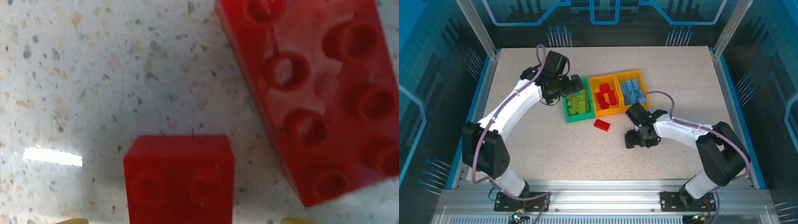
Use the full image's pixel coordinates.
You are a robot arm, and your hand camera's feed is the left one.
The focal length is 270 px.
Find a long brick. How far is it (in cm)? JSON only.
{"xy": [310, 81], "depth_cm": 6.6}
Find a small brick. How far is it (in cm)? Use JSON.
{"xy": [181, 190], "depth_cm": 7.6}
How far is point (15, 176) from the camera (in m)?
0.10
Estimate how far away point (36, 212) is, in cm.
10.7
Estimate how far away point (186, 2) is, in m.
0.08
